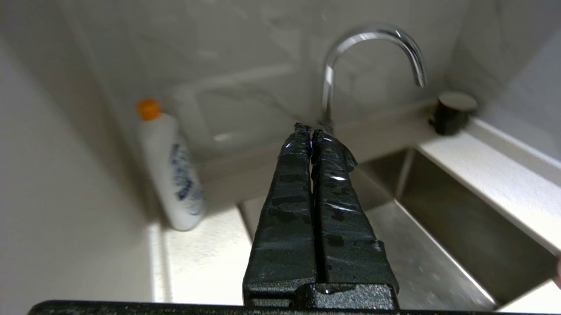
(1) Compute the depth of the white bottle in camera coordinates. (Unit: cm) No need to be exact. Just the number.
Solution: 49
(2) Give me the width of the white bottle, please. (Unit: cm) No need to be exact. Just the number.
Solution: 7
